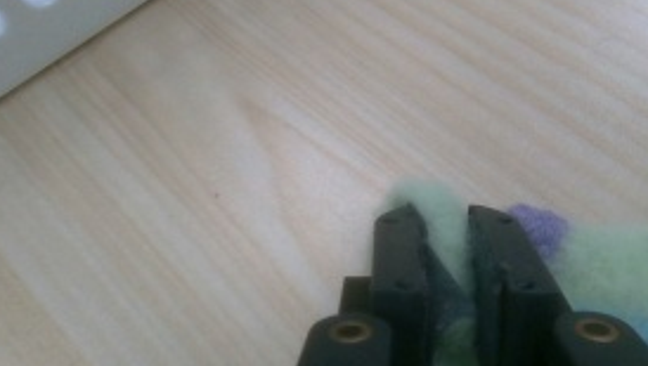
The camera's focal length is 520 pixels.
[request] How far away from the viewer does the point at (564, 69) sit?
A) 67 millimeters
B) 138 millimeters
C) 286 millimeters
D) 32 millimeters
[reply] B
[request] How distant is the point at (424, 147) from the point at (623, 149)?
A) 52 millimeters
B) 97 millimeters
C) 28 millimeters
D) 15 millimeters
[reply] A
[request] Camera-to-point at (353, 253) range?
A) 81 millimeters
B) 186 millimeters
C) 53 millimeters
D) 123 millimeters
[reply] D
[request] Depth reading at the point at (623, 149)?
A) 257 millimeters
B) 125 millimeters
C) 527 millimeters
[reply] B
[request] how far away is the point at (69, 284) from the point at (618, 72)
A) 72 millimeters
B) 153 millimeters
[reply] B
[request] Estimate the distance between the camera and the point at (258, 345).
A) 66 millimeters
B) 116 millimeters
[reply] B
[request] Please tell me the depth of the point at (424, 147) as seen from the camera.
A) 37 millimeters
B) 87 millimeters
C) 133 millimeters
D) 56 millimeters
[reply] C
